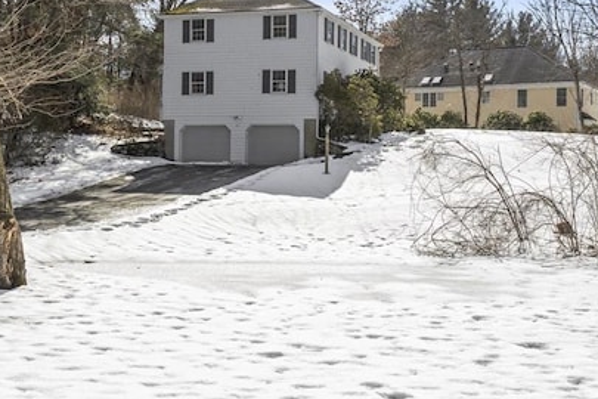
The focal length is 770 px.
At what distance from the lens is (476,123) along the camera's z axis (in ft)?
161

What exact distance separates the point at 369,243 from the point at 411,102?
43.2 metres

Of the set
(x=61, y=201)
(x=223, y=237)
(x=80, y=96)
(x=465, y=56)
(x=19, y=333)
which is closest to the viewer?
(x=19, y=333)

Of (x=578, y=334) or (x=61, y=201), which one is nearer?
(x=578, y=334)

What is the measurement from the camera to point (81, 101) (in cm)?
3043

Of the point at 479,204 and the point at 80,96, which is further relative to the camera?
the point at 80,96

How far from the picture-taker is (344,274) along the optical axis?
9.79 meters

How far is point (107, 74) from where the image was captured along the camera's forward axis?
111 feet

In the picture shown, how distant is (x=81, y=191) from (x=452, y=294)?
16.0 metres

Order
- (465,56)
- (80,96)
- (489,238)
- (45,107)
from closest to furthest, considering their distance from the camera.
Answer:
(489,238), (45,107), (80,96), (465,56)

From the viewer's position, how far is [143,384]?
4.67 metres

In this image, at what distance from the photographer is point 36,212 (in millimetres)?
17845

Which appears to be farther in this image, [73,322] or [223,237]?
[223,237]

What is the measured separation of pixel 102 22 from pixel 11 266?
78.9 feet

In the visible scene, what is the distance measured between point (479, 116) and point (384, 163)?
2468cm

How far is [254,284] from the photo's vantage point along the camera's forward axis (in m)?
8.97

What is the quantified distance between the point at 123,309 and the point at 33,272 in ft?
8.36

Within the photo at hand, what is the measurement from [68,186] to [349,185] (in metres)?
8.44

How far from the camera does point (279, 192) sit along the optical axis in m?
21.7

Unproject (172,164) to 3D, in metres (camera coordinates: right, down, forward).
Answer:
(-4.78, -1.30, 28.77)

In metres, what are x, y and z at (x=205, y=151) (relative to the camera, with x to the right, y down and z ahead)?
(-3.65, -1.88, 30.06)

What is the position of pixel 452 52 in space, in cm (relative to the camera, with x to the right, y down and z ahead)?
(1099, -1057, 5601)

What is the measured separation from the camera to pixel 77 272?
31.1 ft
